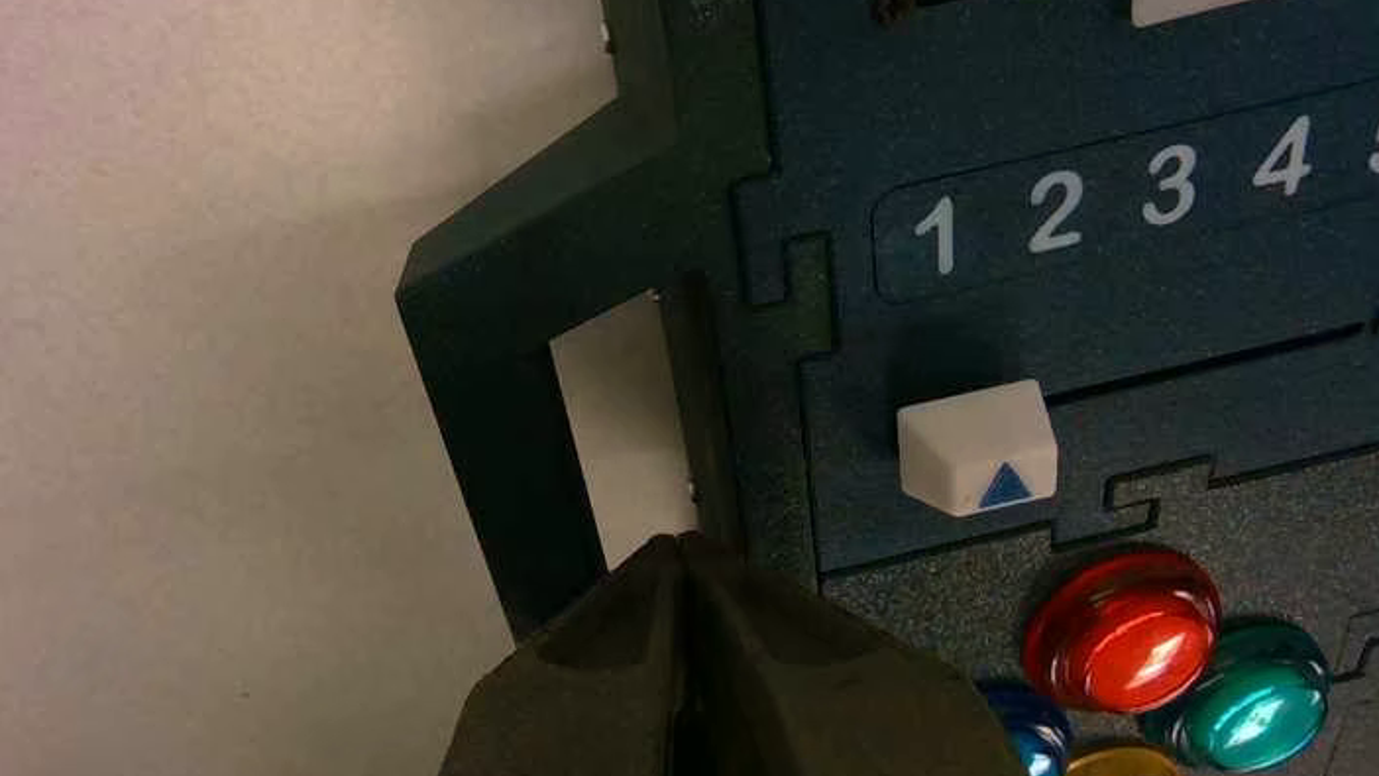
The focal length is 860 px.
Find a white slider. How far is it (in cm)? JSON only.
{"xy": [977, 448], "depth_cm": 10.6}
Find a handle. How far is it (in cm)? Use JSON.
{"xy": [527, 334], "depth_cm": 10.6}
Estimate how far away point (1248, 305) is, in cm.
11.5
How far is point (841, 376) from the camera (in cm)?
11.3
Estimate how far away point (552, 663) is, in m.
0.09
